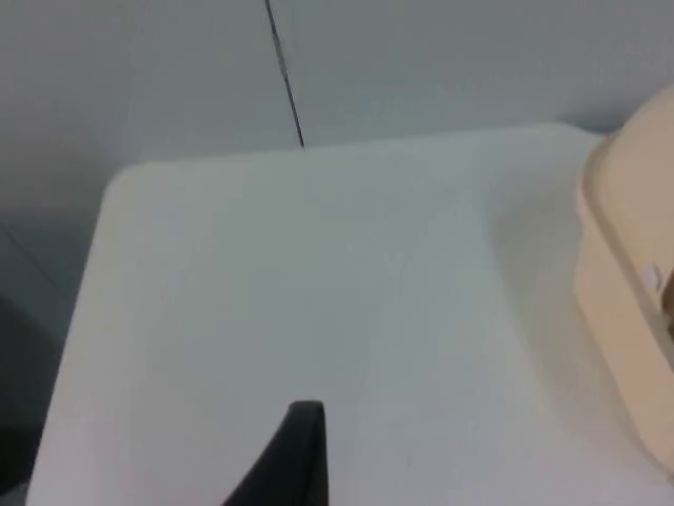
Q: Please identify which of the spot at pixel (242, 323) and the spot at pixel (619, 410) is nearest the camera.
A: spot at pixel (619, 410)
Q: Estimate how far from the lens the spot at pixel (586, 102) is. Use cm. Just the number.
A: 65.2
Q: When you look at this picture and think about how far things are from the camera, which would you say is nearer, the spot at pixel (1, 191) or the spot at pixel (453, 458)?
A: spot at pixel (453, 458)
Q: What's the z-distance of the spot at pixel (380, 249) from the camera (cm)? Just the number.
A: 58.9
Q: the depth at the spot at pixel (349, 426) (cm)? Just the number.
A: 49.6
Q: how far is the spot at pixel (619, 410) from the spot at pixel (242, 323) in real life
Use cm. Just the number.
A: 30.7
